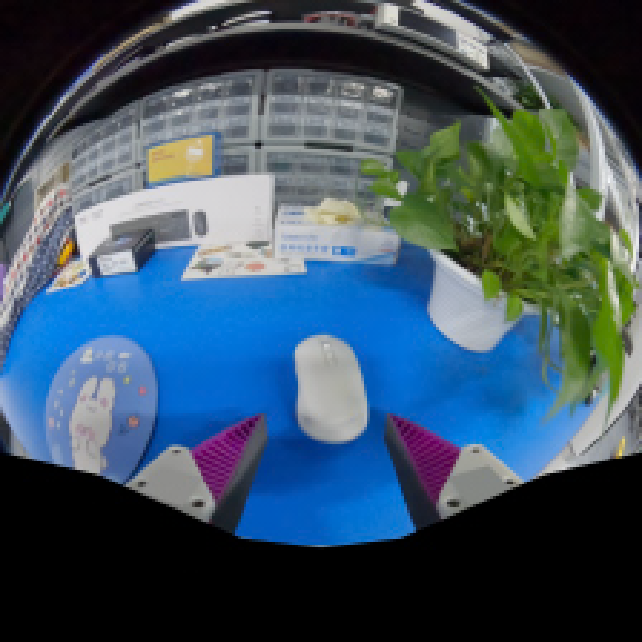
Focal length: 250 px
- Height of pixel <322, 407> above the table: 2.9 cm
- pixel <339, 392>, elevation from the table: 3.1 cm
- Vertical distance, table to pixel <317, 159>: 16.7 cm
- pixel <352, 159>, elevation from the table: 17.4 cm
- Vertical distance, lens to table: 21.2 cm
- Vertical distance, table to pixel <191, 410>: 0.0 cm
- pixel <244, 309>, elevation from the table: 0.0 cm
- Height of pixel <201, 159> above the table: 18.1 cm
